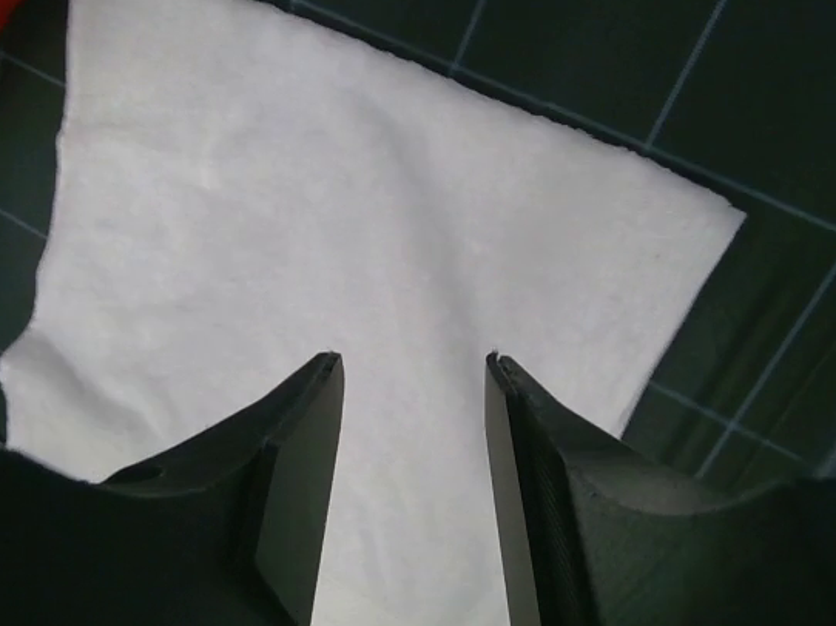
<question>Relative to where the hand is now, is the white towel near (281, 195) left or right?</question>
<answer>left</answer>
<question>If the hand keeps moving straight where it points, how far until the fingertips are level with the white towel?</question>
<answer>approximately 189mm</answer>
